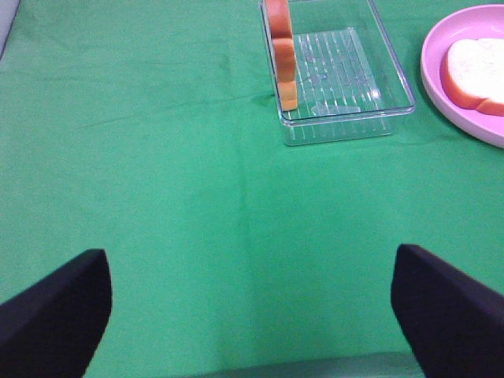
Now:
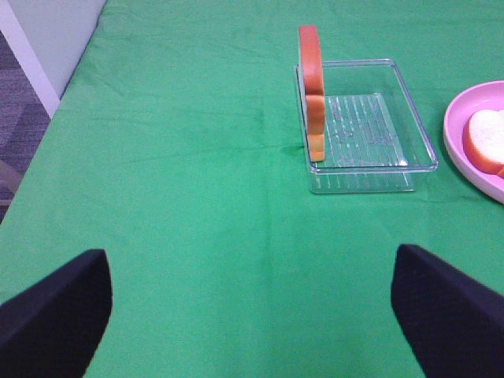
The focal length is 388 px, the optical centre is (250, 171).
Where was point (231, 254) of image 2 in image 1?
[206, 218]
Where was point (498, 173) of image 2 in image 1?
[477, 108]
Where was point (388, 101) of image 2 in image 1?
[362, 36]
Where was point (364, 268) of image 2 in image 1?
[343, 220]
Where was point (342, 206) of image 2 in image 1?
[319, 157]
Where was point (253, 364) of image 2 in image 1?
[238, 327]
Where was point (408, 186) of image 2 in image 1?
[385, 130]
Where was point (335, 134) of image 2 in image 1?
[308, 77]
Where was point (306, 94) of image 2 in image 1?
[273, 37]
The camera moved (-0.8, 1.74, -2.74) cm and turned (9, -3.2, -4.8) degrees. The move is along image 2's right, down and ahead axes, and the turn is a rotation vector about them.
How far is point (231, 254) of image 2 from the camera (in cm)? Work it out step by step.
Match in image 1: (206, 218)
Lens distortion: small
Corrected for the turn = (206, 218) rotated by (-9, 3.2, 4.8) degrees = (220, 278)
Parallax in y = 278 - 254 = 24 px
Pixels from centre = 278 - 171 = 107 px
Depth = (focal length * move down - pixels from centre * move ahead) / parallax = (388 * 1.74 - 107 * (-2.74)) / 24 = (675.12 - (-293.18)) / 24 = 968.3 / 24 = 40.3 cm
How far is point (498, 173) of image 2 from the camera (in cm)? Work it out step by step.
Match in image 1: (477, 108)
Lens distortion: small
Corrected for the turn = (477, 108) rotated by (-9, 3.2, 4.8) degrees = (507, 189)
Parallax in y = 189 - 173 = 16 px
Pixels from centre = 189 - 171 = 18 px
Depth = (focal length * move down - pixels from centre * move ahead) / parallax = (388 * 1.74 - 18 * (-2.74)) / 16 = (675.12 - (-49.32)) / 16 = 724.44 / 16 = 45.3 cm
